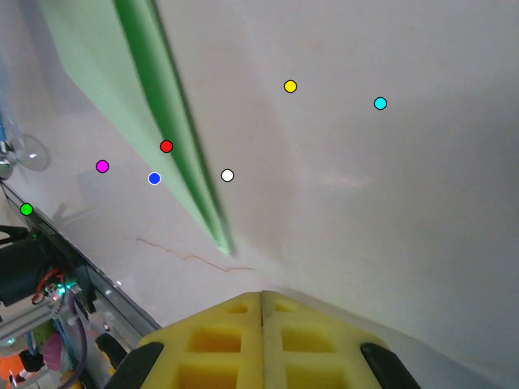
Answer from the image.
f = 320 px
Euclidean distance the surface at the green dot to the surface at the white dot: 19 inches
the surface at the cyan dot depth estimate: 2 inches
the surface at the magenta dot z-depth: 7 inches
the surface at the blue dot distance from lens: 5 inches
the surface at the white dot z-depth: 4 inches
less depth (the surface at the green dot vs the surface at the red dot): The surface at the red dot
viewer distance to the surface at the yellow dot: 3 inches
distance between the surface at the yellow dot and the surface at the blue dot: 3 inches
